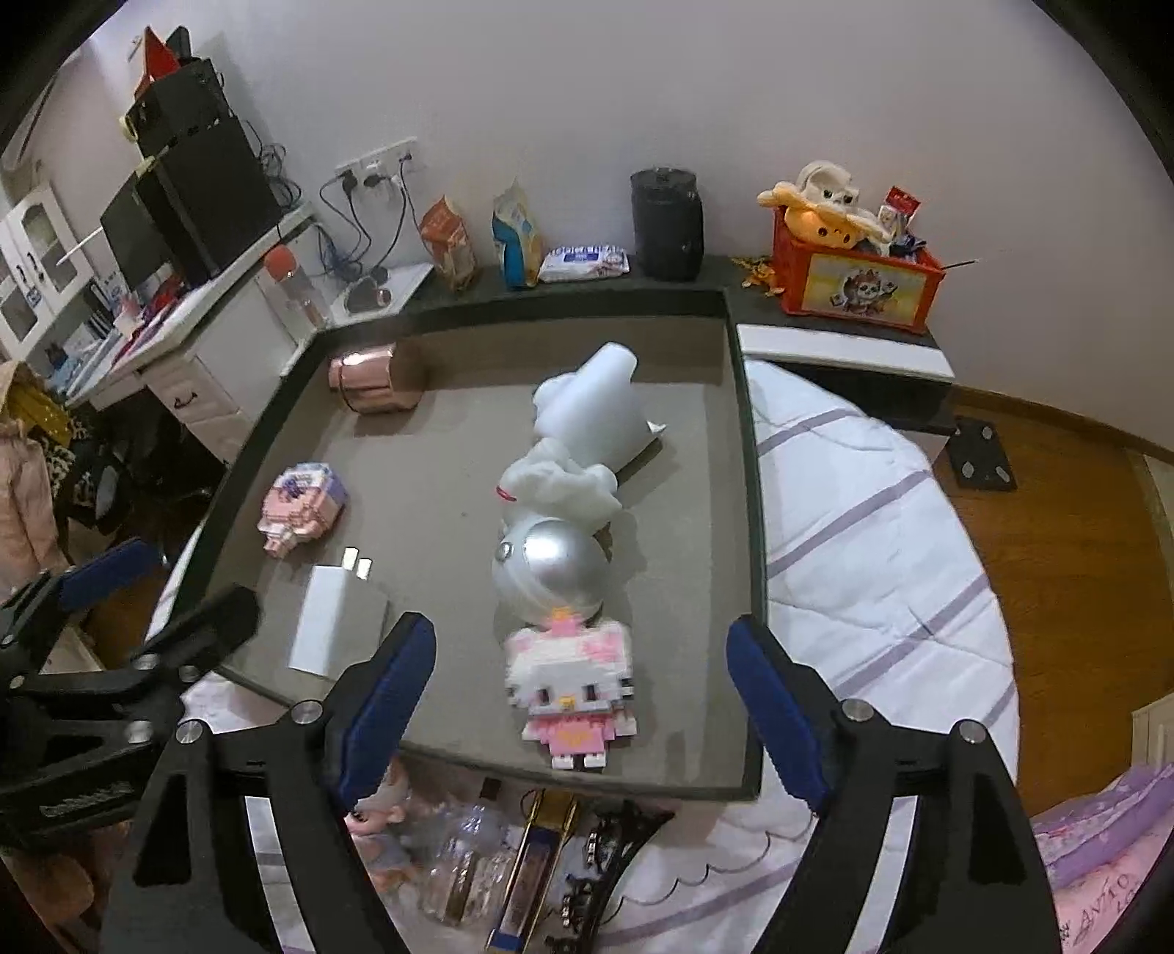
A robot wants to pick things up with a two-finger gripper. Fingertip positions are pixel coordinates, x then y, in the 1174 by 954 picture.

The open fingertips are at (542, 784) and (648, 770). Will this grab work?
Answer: No

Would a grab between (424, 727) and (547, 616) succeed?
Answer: No

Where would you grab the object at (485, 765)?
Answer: [[585, 818], [586, 741]]

